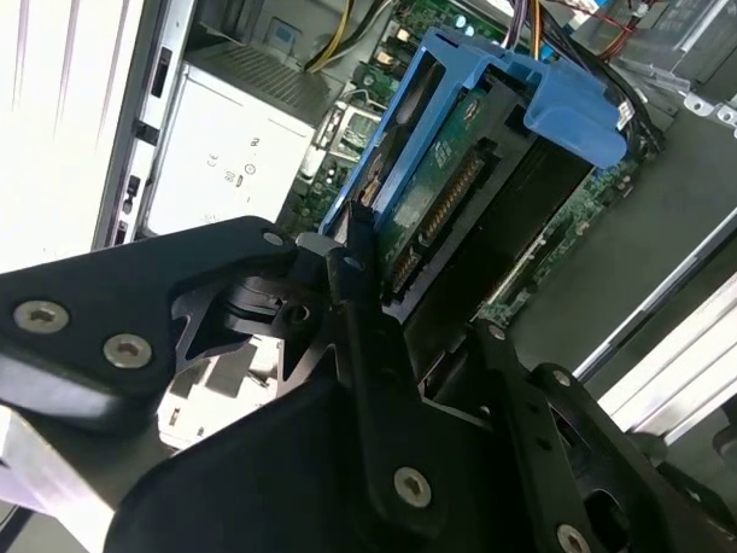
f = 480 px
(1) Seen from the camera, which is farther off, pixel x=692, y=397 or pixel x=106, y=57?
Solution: Pixel x=692, y=397.
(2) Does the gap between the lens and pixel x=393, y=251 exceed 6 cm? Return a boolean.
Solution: True
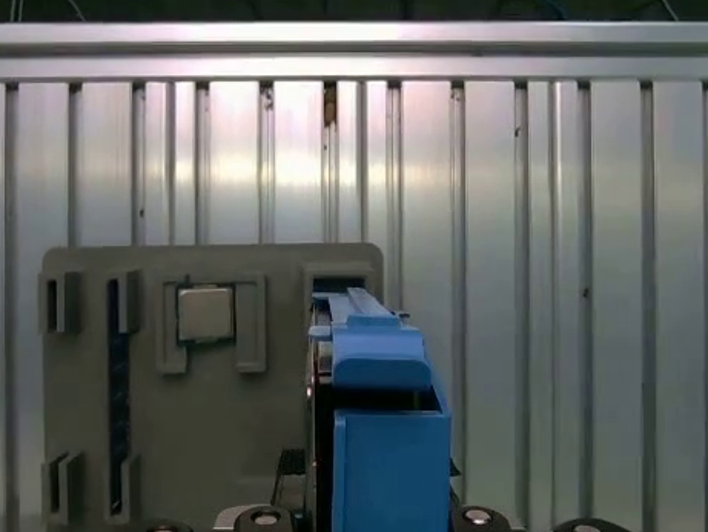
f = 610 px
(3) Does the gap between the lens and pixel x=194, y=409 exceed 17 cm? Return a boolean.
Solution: True
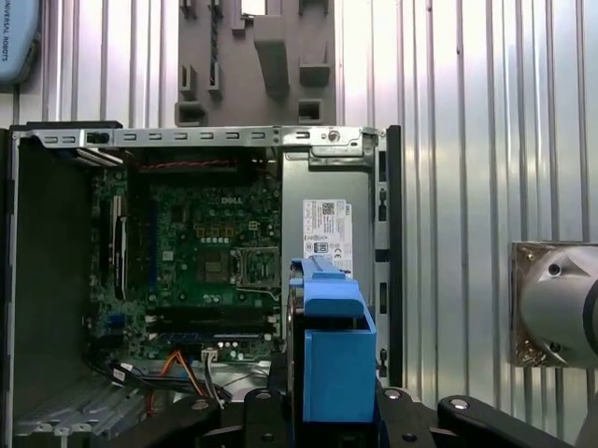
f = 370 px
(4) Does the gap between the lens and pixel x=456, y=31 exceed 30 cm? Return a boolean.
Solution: True
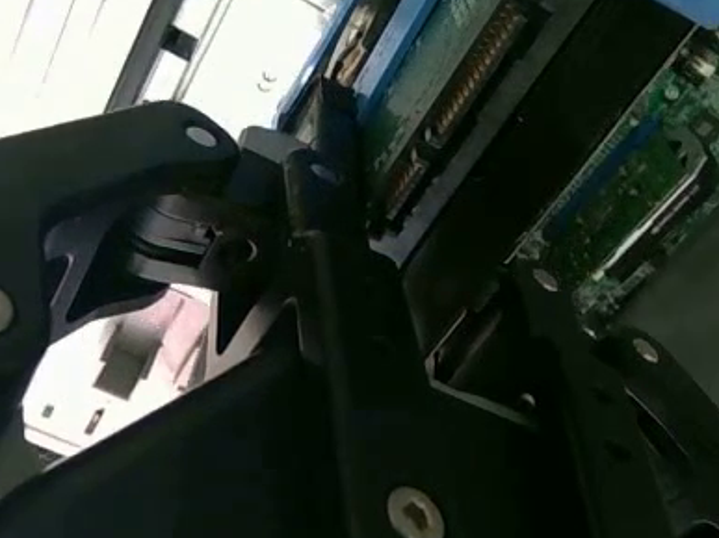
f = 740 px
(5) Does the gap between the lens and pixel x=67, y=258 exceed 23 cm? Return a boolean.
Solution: False
